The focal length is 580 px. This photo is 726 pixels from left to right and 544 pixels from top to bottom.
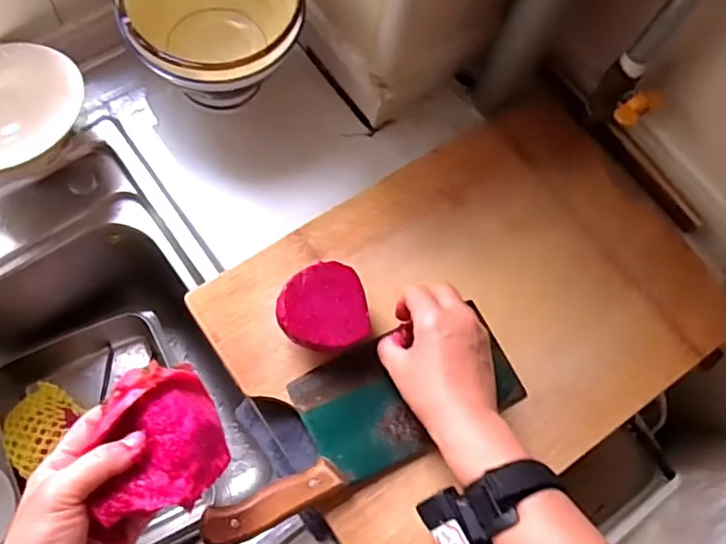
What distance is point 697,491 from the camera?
2.126ft

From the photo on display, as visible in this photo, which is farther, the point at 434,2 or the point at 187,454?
the point at 434,2

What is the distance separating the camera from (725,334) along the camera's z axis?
0.58 m

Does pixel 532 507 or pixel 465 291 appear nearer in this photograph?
pixel 532 507

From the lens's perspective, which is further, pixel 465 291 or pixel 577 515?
pixel 465 291

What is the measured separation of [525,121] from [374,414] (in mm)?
350

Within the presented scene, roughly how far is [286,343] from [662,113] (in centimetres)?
44.4

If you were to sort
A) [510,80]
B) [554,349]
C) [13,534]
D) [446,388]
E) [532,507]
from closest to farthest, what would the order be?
[13,534], [532,507], [446,388], [554,349], [510,80]

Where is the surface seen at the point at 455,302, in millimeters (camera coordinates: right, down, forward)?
(72, 26, 472)

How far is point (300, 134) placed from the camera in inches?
27.40

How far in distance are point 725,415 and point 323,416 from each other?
1.737 ft

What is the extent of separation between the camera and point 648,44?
1.818ft

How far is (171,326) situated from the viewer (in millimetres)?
714

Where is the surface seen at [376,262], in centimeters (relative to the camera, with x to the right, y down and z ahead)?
(1.1, -0.8, 55.1)

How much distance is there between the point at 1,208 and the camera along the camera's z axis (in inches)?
22.05

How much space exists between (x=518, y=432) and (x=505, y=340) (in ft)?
0.28

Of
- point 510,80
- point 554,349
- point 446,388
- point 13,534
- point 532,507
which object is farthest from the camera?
point 510,80

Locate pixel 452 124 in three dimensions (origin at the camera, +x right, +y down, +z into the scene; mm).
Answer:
(95, -159, 657)

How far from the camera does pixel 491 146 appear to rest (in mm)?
617

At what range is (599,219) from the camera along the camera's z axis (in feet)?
1.96

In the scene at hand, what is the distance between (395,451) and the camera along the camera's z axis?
1.577ft

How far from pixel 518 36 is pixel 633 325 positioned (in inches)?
11.41

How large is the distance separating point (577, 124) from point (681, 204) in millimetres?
136
